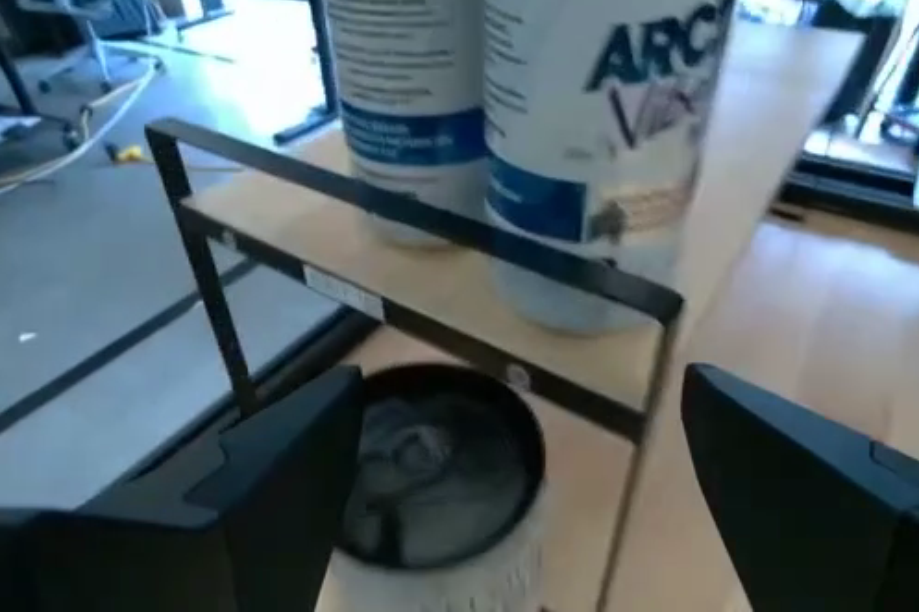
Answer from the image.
(1) On which side, left or right, of the fingers is the can at <605, 17>?
Solution: Relative to the end effector, the can at <605, 17> falls on the right.
(2) how much further forward from fingertips to the can at <605, 17>
Solution: Looking down the gripper's axis, the fingertips are behind the can at <605, 17> by 3.8 cm.
(3) What is the vertical displacement of the can at <605, 17> from the gripper axis in the gripper's own frame?
Solution: To line the gripper up with the can at <605, 17> in its own frame, it must move 6.5 cm up.
